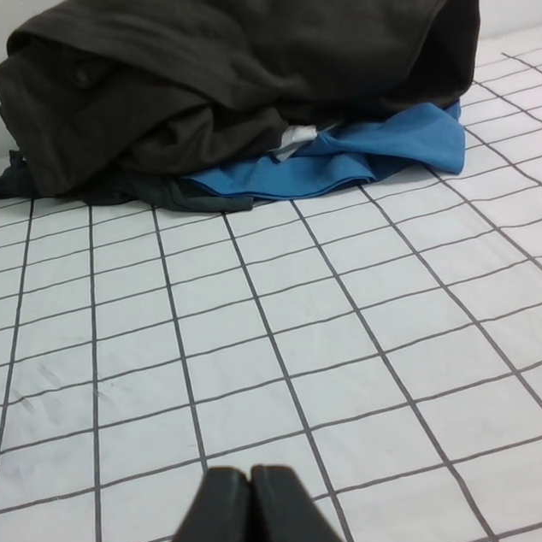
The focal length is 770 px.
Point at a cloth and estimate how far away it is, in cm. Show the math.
Position in the image: (365, 150)
Edge pixels: (189, 179), (464, 134)
Span in the image = √((464 − 189)² + (179 − 134)²) = 279 px
Actual span ≈ 19.6 cm
Depth = focal length × actual span ÷ span in the image = 770 × 19.6 ÷ 279 = 54.1 cm
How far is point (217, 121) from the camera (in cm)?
57.9
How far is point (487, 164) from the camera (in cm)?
52.1
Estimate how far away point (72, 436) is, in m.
0.370
